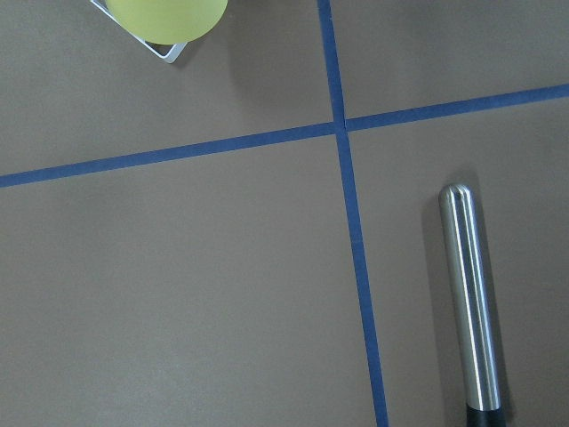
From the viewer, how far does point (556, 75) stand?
1.036 feet

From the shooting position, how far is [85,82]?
0.344m

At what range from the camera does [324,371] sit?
1.133 ft

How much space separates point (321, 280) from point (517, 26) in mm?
249

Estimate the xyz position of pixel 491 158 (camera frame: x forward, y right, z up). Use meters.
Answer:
(0.324, 0.162, 0.045)

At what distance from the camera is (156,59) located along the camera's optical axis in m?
0.338

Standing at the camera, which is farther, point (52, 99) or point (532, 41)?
point (52, 99)

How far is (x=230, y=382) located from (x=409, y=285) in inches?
6.73

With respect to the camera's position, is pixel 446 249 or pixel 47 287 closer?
pixel 446 249

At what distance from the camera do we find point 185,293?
35.0cm

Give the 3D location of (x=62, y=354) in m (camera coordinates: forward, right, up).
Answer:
(0.362, -0.195, -0.122)

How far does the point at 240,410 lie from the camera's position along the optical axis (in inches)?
13.91

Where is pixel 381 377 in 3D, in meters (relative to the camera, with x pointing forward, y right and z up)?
(0.342, 0.080, -0.134)

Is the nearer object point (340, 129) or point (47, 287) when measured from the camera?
point (340, 129)

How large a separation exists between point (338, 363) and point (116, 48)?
1.045 feet

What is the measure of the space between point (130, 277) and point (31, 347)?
0.113m

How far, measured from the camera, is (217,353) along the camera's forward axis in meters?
0.351

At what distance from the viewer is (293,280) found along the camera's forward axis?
342 millimetres

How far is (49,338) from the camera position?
362 millimetres

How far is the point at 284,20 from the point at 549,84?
0.693 feet

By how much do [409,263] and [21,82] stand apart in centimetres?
35.7
